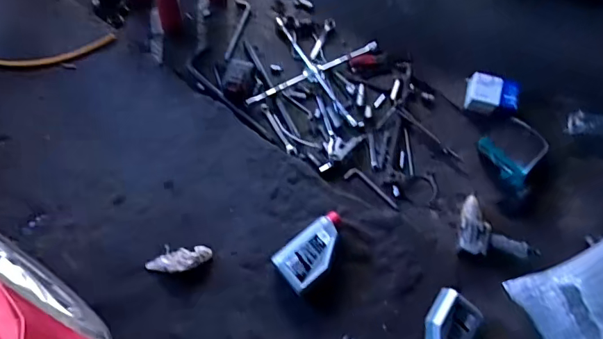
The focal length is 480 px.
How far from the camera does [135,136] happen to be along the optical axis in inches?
61.05

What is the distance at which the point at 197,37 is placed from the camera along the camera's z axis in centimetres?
176.4

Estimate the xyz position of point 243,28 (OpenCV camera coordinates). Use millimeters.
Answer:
(-207, -504, 1707)

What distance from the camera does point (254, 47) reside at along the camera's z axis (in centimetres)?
167.3

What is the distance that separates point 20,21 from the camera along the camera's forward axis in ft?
6.243

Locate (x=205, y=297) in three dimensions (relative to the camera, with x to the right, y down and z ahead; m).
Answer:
(-0.275, 0.367, 1.371)

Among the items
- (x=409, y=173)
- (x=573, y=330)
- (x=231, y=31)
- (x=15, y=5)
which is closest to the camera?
(x=573, y=330)

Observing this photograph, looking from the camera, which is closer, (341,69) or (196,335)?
(196,335)

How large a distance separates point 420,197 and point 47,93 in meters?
1.285

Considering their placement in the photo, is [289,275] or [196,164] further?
[196,164]

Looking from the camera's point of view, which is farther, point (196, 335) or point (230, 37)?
point (230, 37)

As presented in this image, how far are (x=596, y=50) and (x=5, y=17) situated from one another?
2.120 m

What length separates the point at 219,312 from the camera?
1352 mm

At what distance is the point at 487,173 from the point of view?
1552mm

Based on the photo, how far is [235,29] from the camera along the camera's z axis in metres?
1.698

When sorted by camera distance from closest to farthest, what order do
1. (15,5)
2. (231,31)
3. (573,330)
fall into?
(573,330)
(231,31)
(15,5)

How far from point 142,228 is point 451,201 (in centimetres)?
94.6

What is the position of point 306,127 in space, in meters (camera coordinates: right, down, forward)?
(0.015, -0.138, 1.568)

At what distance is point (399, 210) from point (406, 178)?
104 millimetres

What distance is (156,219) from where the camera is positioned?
146.4 centimetres

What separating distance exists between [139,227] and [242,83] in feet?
1.873

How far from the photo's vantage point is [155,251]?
1.423 m

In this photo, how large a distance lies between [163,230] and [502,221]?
3.408 feet
